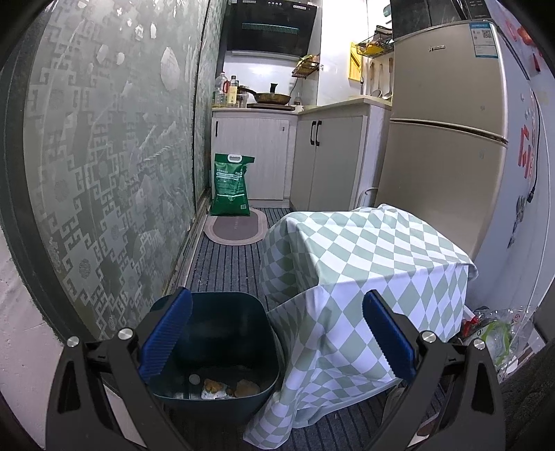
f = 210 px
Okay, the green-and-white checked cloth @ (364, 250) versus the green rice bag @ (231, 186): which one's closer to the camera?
green-and-white checked cloth
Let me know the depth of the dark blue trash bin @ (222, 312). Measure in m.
0.41
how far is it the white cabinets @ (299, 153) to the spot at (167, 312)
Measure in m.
1.35
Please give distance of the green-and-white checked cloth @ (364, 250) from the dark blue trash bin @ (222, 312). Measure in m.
0.30
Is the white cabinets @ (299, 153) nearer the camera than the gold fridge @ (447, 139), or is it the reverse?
gold fridge
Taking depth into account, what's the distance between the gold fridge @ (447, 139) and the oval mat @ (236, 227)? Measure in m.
1.15
